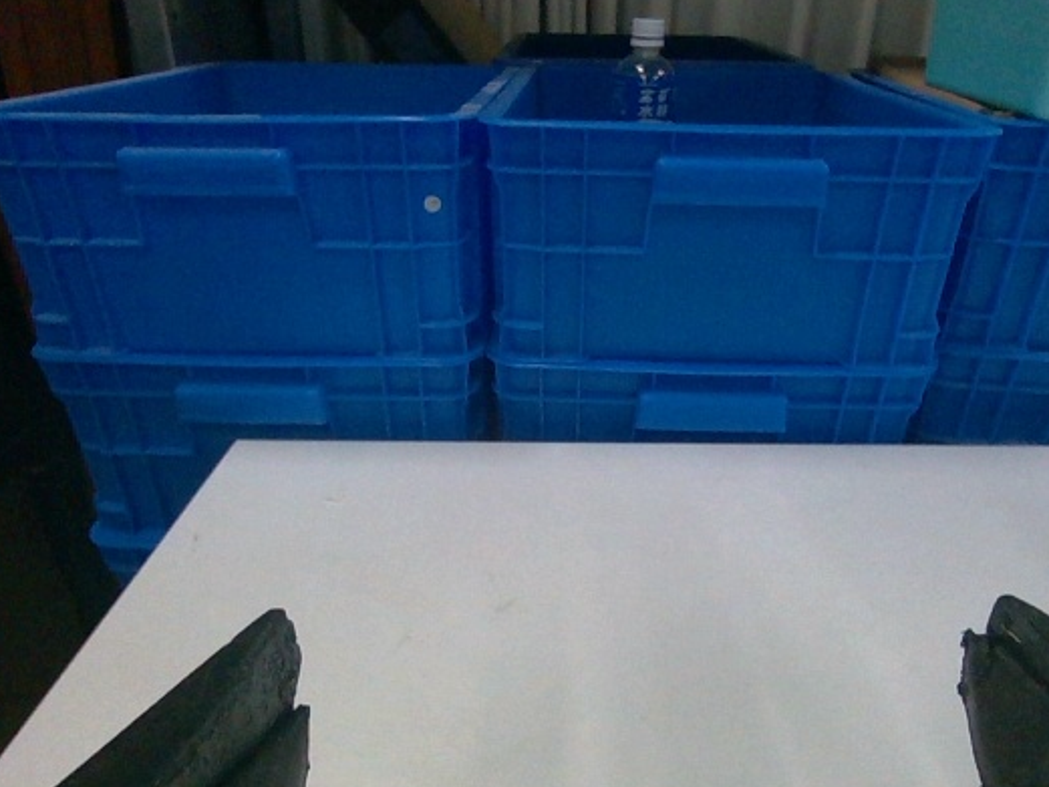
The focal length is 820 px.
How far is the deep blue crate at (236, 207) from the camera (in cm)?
51.1
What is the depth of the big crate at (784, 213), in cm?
52.0
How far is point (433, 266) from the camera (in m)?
0.528
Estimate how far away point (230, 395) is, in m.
0.559
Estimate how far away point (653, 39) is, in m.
0.767
